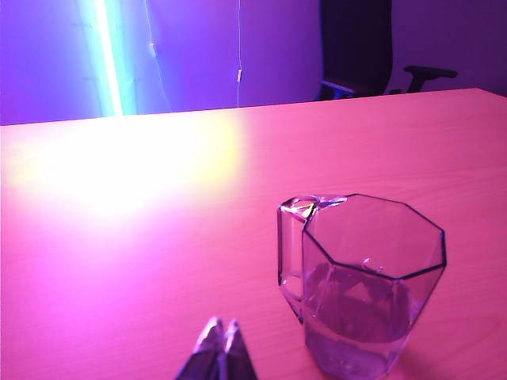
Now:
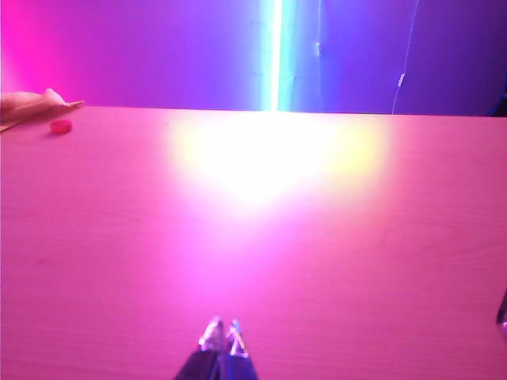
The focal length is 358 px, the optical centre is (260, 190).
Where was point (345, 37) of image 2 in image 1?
[178, 36]
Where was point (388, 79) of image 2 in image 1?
[227, 75]
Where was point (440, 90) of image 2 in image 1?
[274, 82]
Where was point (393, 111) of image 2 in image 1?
[238, 104]
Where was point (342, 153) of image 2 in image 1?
[165, 153]
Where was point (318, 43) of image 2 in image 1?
[152, 43]
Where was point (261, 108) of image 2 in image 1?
[104, 115]
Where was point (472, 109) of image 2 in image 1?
[303, 96]
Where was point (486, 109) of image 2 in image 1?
[314, 95]
